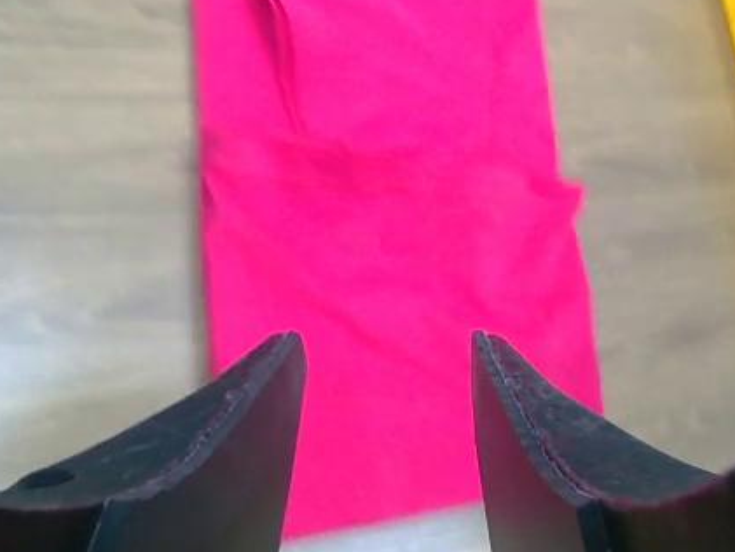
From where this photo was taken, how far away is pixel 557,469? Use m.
approximately 0.075 m
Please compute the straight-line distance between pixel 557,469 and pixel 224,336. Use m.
approximately 0.297 m
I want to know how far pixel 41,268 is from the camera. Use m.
approximately 0.336 m
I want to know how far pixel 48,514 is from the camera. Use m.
approximately 0.049 m
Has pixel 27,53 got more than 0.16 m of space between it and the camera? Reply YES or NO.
YES
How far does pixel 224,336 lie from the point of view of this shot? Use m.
approximately 0.357 m
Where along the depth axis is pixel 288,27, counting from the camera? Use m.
approximately 0.395 m
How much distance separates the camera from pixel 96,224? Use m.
approximately 0.349 m
